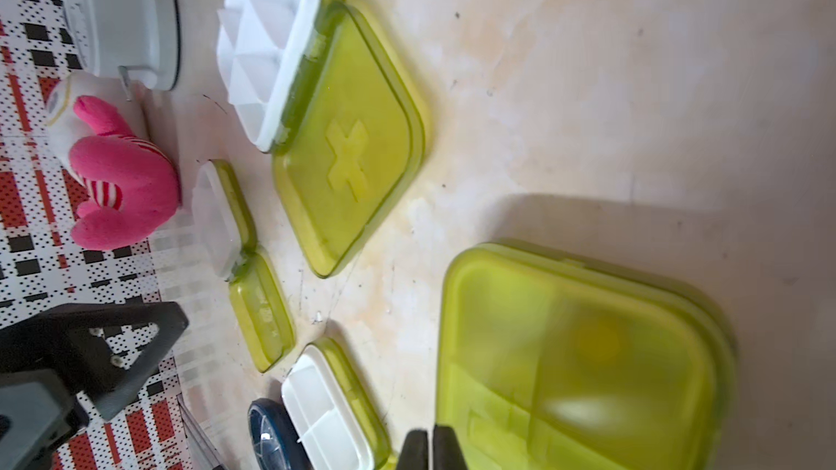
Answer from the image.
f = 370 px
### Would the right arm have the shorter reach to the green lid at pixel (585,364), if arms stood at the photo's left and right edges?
Yes.

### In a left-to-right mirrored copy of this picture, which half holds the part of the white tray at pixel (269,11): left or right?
Right.

